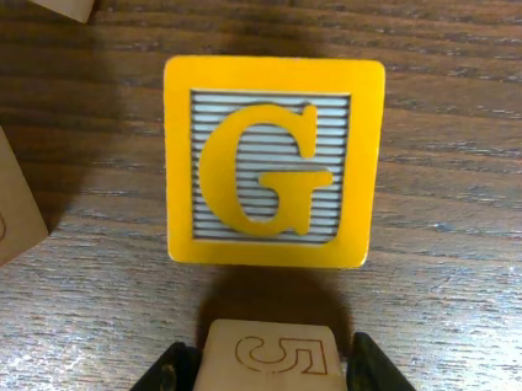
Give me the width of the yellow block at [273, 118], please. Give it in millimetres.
Approximately 33mm.
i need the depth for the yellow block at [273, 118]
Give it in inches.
About 2.4in from the camera.
